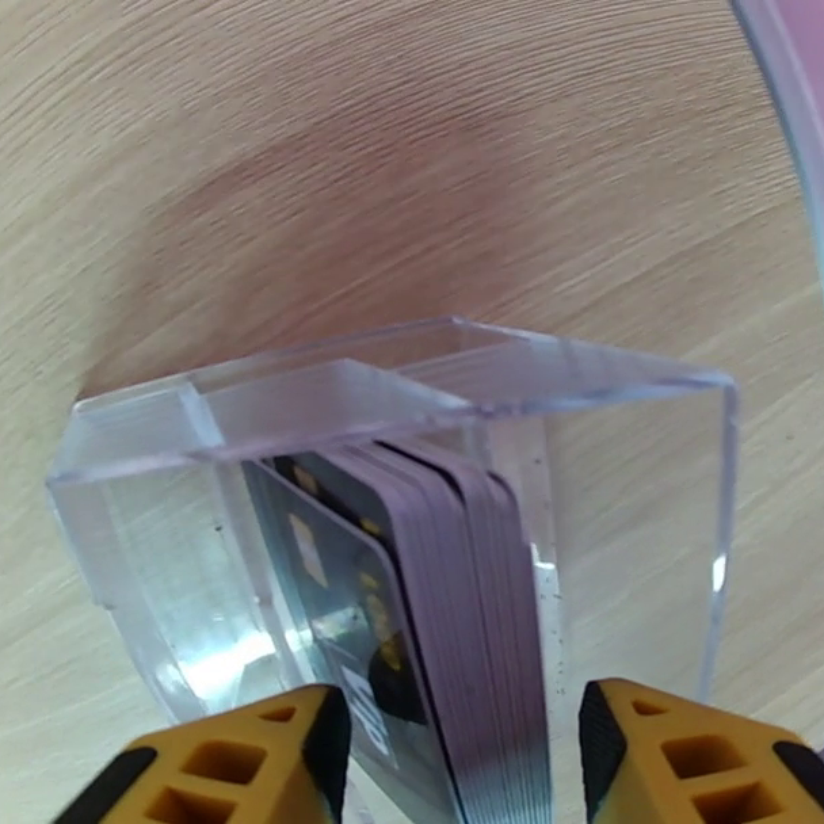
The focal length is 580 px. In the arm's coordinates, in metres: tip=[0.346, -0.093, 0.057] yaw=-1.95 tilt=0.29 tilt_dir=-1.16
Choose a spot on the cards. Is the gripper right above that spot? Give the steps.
Cards: at (464, 583)
Spot straight below the gripper: (472, 709)
Offset right in the picture ≈ -0.004 m
Offset up in the picture ≈ 0.035 m
Picture right, in the arm's axes = (cos(yaw), sin(yaw)) = (cos(-1.95), sin(-1.95)) = (-0.370, -0.929)
Picture up, in the arm's axes = (-sin(yaw), cos(yaw)) = (0.929, -0.370)
Move = offset right * picture right + offset up * picture up = -0.004 * (-0.370, -0.929) + 0.035 * (0.929, -0.370) = (0.034, -0.009) m
Goal = tip + move = (0.346, -0.093) + (0.034, -0.009) = (0.380, -0.102) m
Length of the move = sqrt(0.034^2 + (-0.009)^2) = 0.035 m
Lined up (within 0.02 m)? 0.035 >= 0.02, so no
